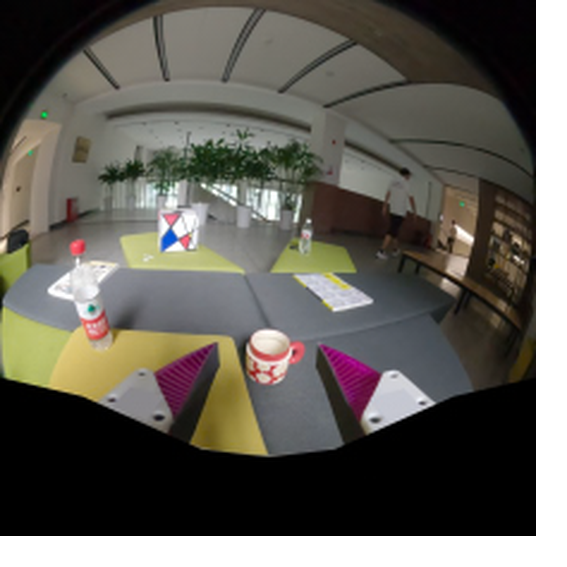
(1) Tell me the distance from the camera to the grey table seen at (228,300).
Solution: about 27.7 inches
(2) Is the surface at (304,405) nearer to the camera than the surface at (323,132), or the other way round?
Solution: the surface at (304,405)
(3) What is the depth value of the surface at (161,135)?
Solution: about 246.9 inches
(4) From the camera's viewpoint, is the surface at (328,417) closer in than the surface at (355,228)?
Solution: yes
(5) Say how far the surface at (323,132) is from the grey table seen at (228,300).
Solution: about 184.9 inches
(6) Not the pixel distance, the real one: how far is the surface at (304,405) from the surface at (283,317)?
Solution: about 13.1 inches
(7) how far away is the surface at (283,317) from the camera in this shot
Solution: about 25.7 inches
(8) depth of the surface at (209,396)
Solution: about 12.1 inches
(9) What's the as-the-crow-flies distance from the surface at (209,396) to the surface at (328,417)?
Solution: about 9.0 inches
